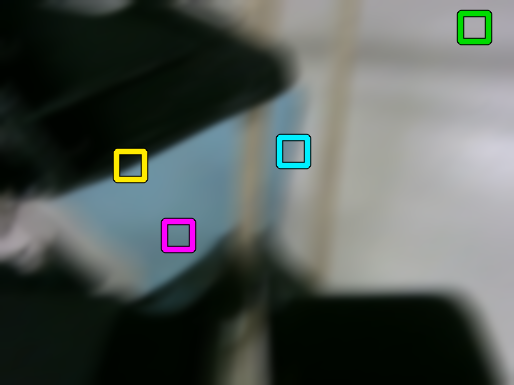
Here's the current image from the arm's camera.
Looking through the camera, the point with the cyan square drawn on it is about 36.6 cm away.
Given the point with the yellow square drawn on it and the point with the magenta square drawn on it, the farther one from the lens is the point with the magenta square drawn on it.
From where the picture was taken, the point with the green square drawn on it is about 28.1 cm away.
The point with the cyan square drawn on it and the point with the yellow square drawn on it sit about 27.5 cm from each other.
